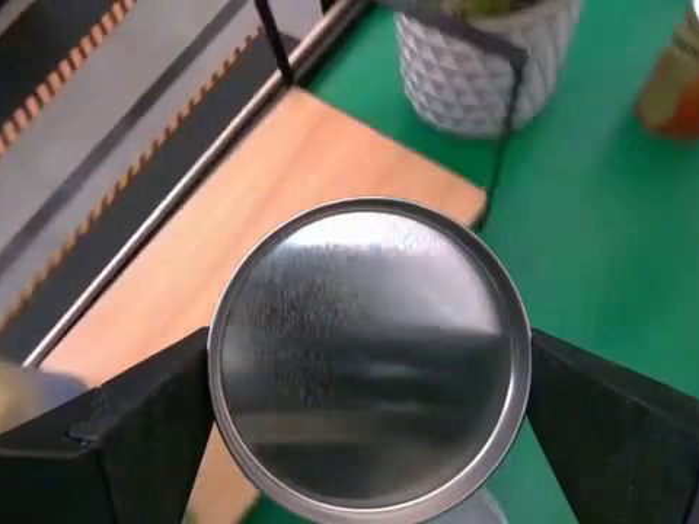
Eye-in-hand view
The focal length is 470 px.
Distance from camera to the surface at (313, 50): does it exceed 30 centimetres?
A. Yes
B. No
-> A
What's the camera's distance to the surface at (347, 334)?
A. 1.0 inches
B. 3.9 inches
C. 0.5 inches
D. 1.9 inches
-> B
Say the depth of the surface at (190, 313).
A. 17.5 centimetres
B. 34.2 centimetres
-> B
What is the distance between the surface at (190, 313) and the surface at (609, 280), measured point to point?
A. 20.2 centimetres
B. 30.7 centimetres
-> B
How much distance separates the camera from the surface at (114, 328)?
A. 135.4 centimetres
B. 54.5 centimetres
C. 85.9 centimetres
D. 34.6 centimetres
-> D
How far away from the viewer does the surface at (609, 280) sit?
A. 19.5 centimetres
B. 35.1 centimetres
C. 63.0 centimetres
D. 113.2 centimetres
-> B
